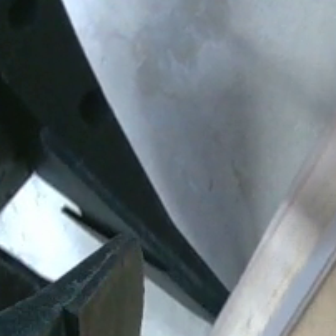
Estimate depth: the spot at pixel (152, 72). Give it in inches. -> 9.8
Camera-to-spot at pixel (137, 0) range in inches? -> 10.0
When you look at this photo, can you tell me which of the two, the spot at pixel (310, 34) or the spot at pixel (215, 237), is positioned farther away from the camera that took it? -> spot at pixel (215, 237)
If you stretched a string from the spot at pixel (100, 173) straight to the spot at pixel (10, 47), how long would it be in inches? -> 1.5
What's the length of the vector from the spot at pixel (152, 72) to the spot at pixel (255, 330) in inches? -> 4.0
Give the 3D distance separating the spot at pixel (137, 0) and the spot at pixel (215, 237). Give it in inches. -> 3.4
